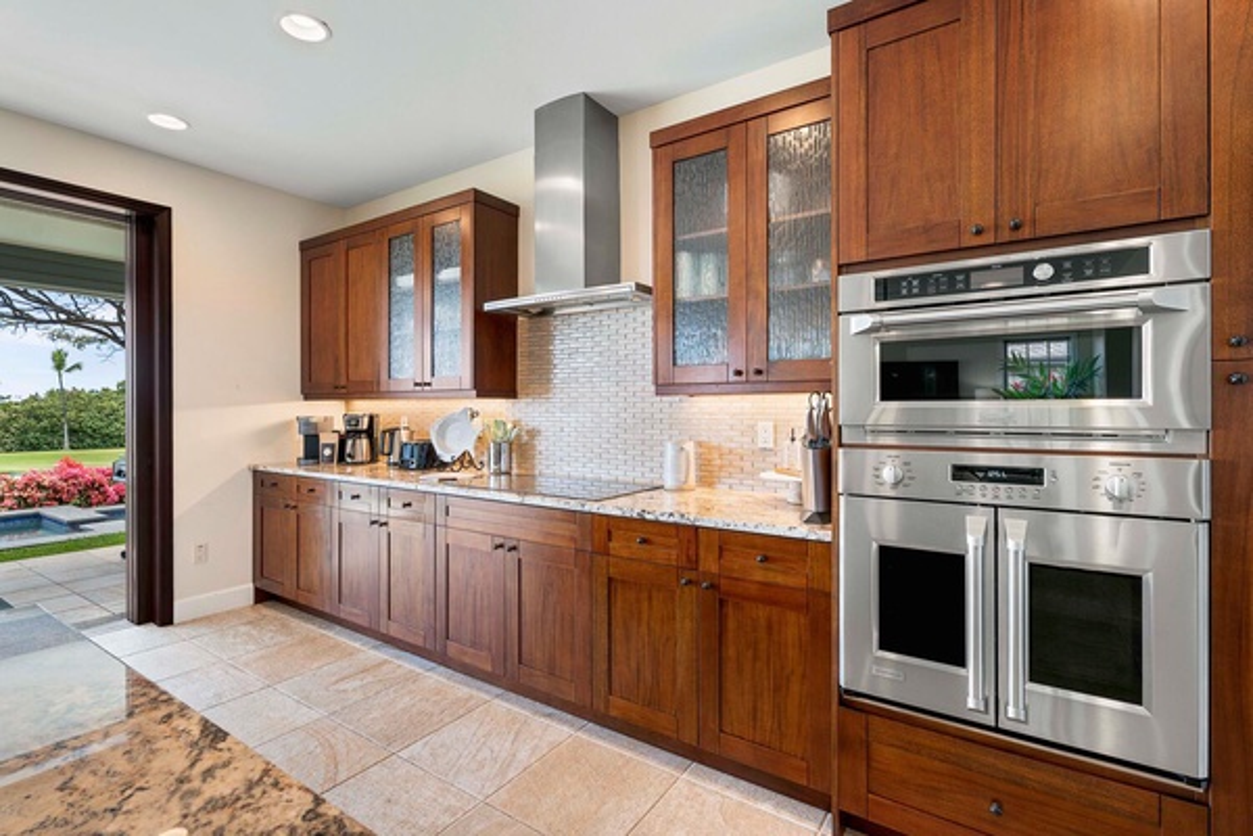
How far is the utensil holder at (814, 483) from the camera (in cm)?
209.8
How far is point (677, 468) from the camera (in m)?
2.78
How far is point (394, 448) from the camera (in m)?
4.10
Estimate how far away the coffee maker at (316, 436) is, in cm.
408.2
